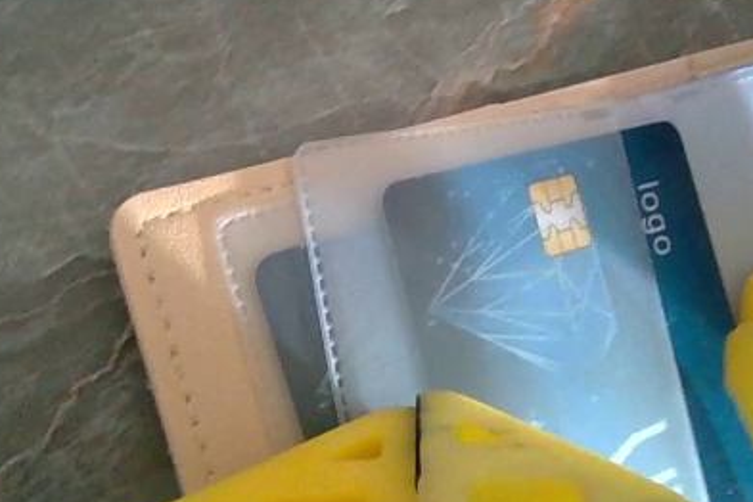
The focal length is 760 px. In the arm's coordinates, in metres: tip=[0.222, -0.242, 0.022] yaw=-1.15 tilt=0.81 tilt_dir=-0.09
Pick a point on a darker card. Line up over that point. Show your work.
Darker card: pixel (276, 307)
Spot straight below the gripper: (393, 428)
Error right in the picture ≈ -0.018 m
Error up in the picture ≈ 0.016 m
Picture right, in the arm's axes = (cos(yaw), sin(yaw)) = (cos(-1.15), sin(-1.15)) = (0.408, -0.913)
Picture up, in the arm's axes = (-sin(yaw), cos(yaw)) = (0.913, 0.408)
Move = error right × picture right + error up × picture up = -0.018 × (0.408, -0.913) + 0.016 × (0.913, 0.408) = (0.007, 0.023) m
Goal = tip + move = (0.222, -0.242) + (0.007, 0.023) = (0.229, -0.219) m
Distance to move = √(0.007² + 0.023²) = 0.024 m
Lined up before the move (within 0.02 m)? 0.024 ≥ 0.02, so no
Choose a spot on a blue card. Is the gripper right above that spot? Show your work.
Blue card: pixel (558, 284)
Spot straight below the gripper: (393, 428)
Error right in the picture ≈ 0.022 m
Error up in the picture ≈ 0.020 m
Picture right, in the arm's axes = (cos(yaw), sin(yaw)) = (cos(-1.15), sin(-1.15)) = (0.408, -0.913)
Picture up, in the arm's axes = (-sin(yaw), cos(yaw)) = (0.913, 0.408)
Move = error right × picture right + error up × picture up = 0.022 × (0.408, -0.913) + 0.020 × (0.913, 0.408) = (0.027, -0.012) m
Goal = tip + move = (0.222, -0.242) + (0.027, -0.012) = (0.249, -0.254) m
Distance to move = √(0.027² + (-0.012)²) = 0.030 m
Lined up (within 0.02 m)? 0.030 ≥ 0.02, so no
